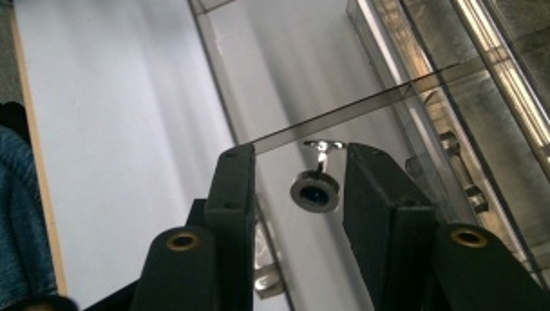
distant one of pixel <447, 234>, pixel <93, 60> ... pixel <93, 60>
distant one of pixel <105, 270>, pixel <28, 217> ... pixel <28, 217>
pixel <299, 150> camera depth ... 22.8 cm
viewer distance to pixel <91, 149> ... 24.0 cm
depth at pixel <313, 28> ... 24.4 cm
measured distance pixel <299, 150> to pixel <313, 28> ... 7.9 cm
